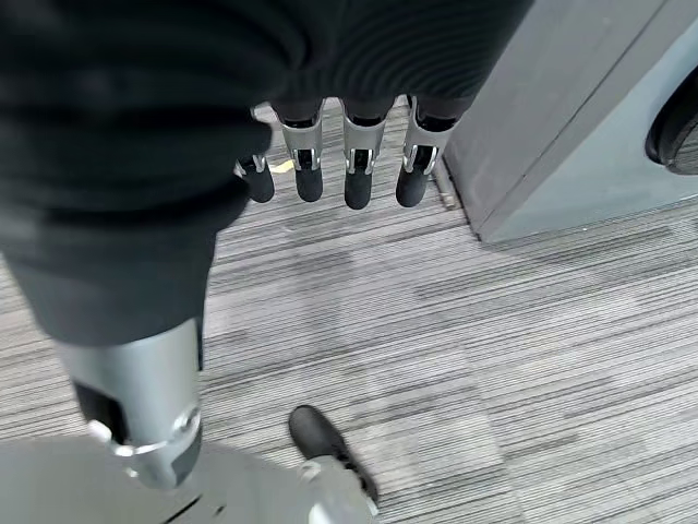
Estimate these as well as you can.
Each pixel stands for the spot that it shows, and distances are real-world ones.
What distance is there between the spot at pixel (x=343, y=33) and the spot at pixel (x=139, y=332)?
7 cm

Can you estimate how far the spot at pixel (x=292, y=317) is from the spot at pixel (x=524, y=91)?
46 cm

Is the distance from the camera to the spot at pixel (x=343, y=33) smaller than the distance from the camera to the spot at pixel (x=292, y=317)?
yes

